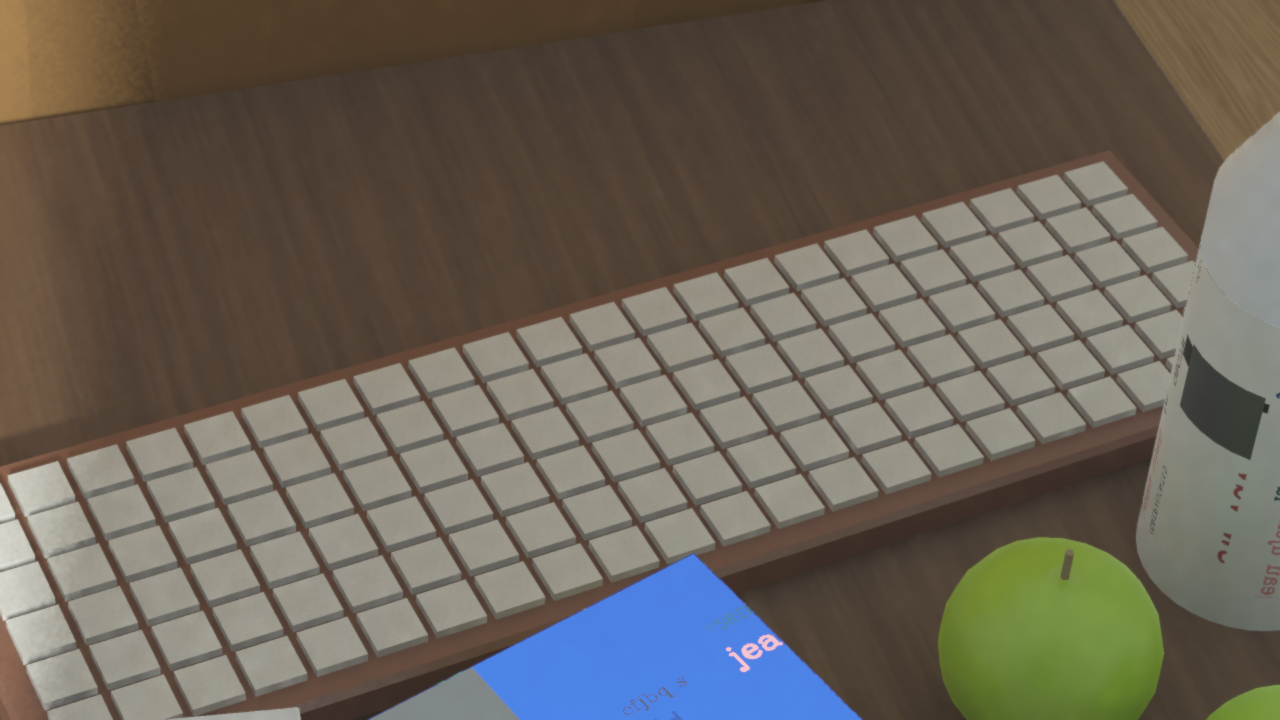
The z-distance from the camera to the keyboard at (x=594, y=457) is 1009 millimetres.
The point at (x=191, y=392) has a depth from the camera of 1042 millimetres.
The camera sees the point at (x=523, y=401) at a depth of 1022 millimetres.
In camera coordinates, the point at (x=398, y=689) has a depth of 942 millimetres.
